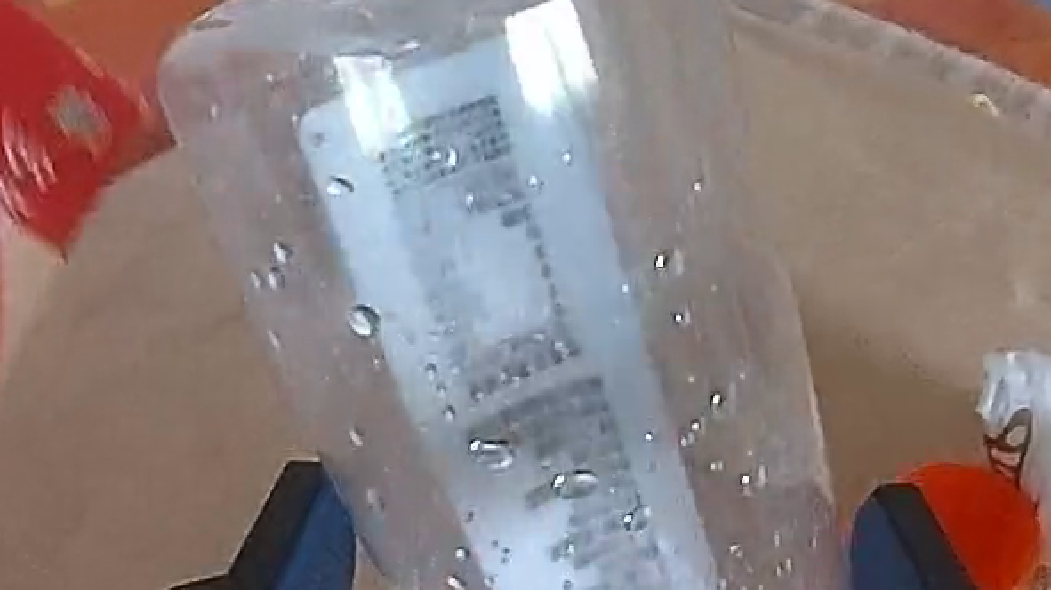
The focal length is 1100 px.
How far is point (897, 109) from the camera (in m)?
0.455
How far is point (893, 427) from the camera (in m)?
0.330
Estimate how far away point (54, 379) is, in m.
0.330
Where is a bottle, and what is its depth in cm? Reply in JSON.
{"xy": [550, 393], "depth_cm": 10.0}
